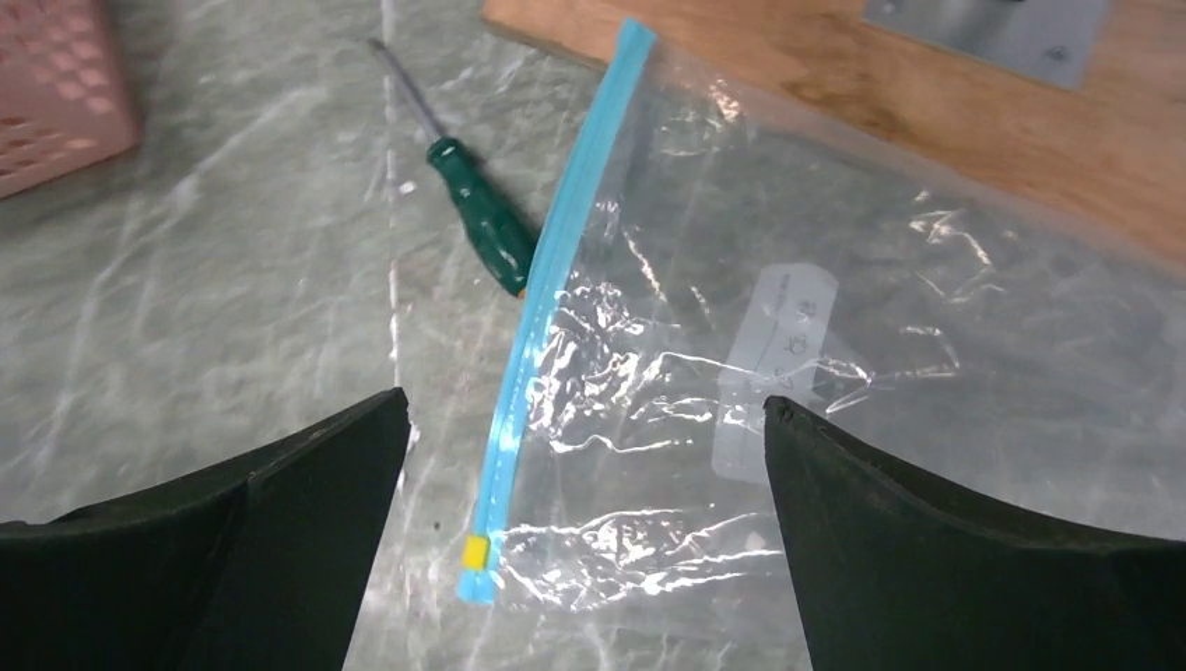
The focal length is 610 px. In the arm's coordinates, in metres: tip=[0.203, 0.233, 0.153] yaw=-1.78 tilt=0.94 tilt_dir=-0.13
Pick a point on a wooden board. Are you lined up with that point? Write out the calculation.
Wooden board: pixel (1080, 150)
Where the gripper would land if lowered vertically: (629, 390)
Error right in the picture ≈ 0.205 m
Error up in the picture ≈ 0.108 m
Picture right, in the arm's axes = (cos(yaw), sin(yaw)) = (cos(-1.78), sin(-1.78)) = (-0.208, -0.978)
Picture up, in the arm's axes = (-sin(yaw), cos(yaw)) = (0.978, -0.208)
Move = error right × picture right + error up × picture up = 0.205 × (-0.208, -0.978) + 0.108 × (0.978, -0.208) = (0.063, -0.223) m
New position = tip + move = (0.203, 0.233) + (0.063, -0.223) = (0.266, 0.010) m
Distance to move = √(0.063² + (-0.223)²) = 0.232 m
Lined up (within 0.02 m)? 0.232 ≥ 0.02, so no
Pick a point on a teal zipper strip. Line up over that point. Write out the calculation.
Teal zipper strip: pixel (635, 38)
Where the gripper would land if lowered vertically: (629, 390)
Error right in the picture ≈ 0.007 m
Error up in the picture ≈ 0.157 m
Picture right, in the arm's axes = (cos(yaw), sin(yaw)) = (cos(-1.78), sin(-1.78)) = (-0.208, -0.978)
Picture up, in the arm's axes = (-sin(yaw), cos(yaw)) = (0.978, -0.208)
Move = error right × picture right + error up × picture up = 0.007 × (-0.208, -0.978) + 0.157 × (0.978, -0.208) = (0.152, -0.040) m
New position = tip + move = (0.203, 0.233) + (0.152, -0.040) = (0.355, 0.193) m
Distance to move = √(0.152² + (-0.040)²) = 0.157 m
Already lined up (within 0.02 m)? 0.157 ≥ 0.02, so no
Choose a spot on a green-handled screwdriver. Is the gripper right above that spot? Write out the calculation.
Green-handled screwdriver: pixel (499, 236)
Where the gripper would land if lowered vertically: (629, 390)
Error right in the picture ≈ -0.057 m
Error up in the picture ≈ 0.071 m
Picture right, in the arm's axes = (cos(yaw), sin(yaw)) = (cos(-1.78), sin(-1.78)) = (-0.208, -0.978)
Picture up, in the arm's axes = (-sin(yaw), cos(yaw)) = (0.978, -0.208)
Move = error right × picture right + error up × picture up = -0.057 × (-0.208, -0.978) + 0.071 × (0.978, -0.208) = (0.081, 0.041) m
New position = tip + move = (0.203, 0.233) + (0.081, 0.041) = (0.284, 0.274) m
Distance to move = √(0.081² + 0.041²) = 0.091 m
Lined up (within 0.02 m)? 0.091 ≥ 0.02, so no
